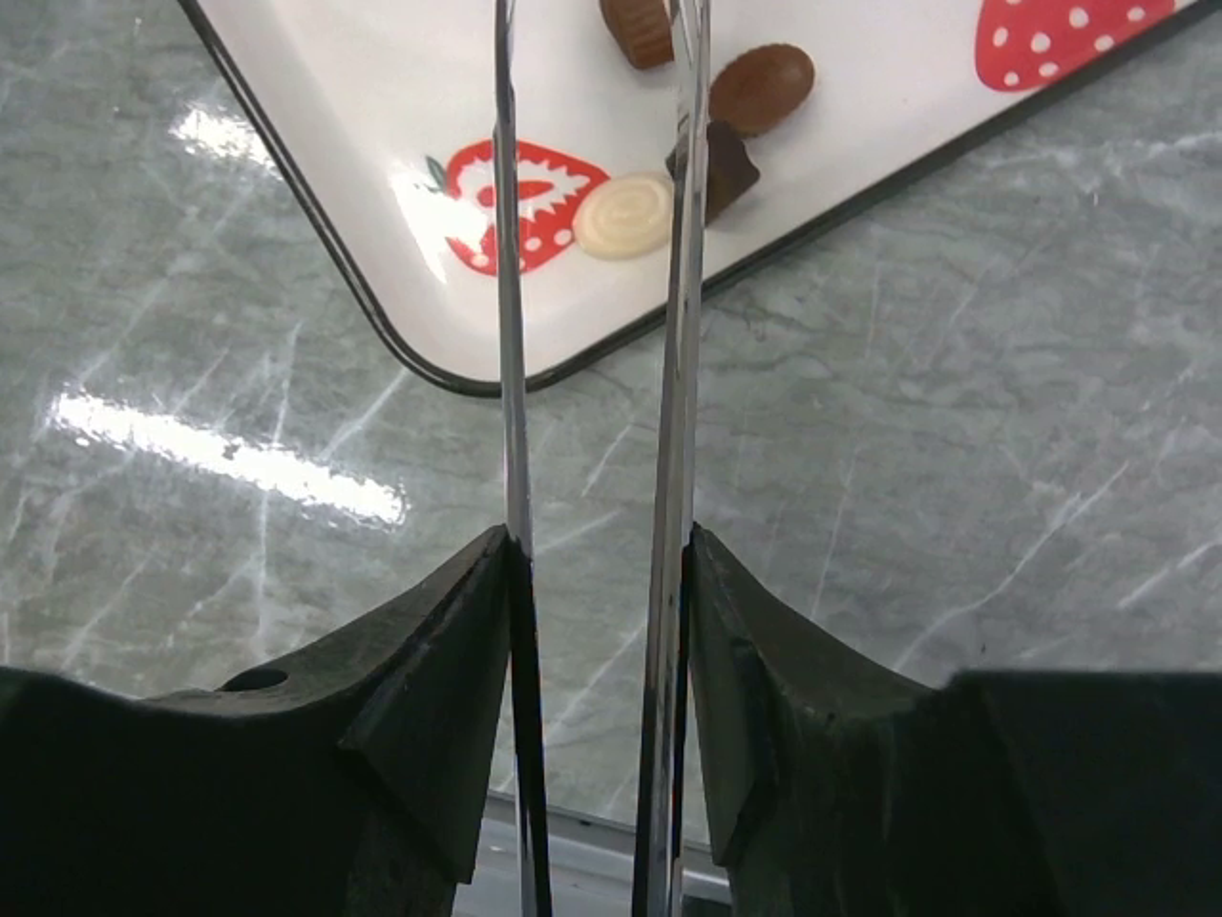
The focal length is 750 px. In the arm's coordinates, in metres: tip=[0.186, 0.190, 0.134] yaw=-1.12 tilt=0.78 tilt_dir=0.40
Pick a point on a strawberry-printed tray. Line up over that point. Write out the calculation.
Strawberry-printed tray: pixel (367, 94)
Where the gripper would land: (597, 471)
Offset right in the picture ≈ -0.076 m
Offset up in the picture ≈ 0.129 m
Picture right, in the arm's axes = (cos(yaw), sin(yaw)) = (cos(-1.12), sin(-1.12)) = (0.436, -0.900)
Picture up, in the arm's axes = (-sin(yaw), cos(yaw)) = (0.900, 0.436)
Move = offset right × picture right + offset up × picture up = -0.076 × (0.436, -0.900) + 0.129 × (0.900, 0.436) = (0.083, 0.125) m
Goal = tip + move = (0.186, 0.190) + (0.083, 0.125) = (0.269, 0.315) m
Distance to move = √(0.083² + 0.125²) = 0.150 m
Lined up before moving (within 0.02 m)? 0.150 ≥ 0.02, so no
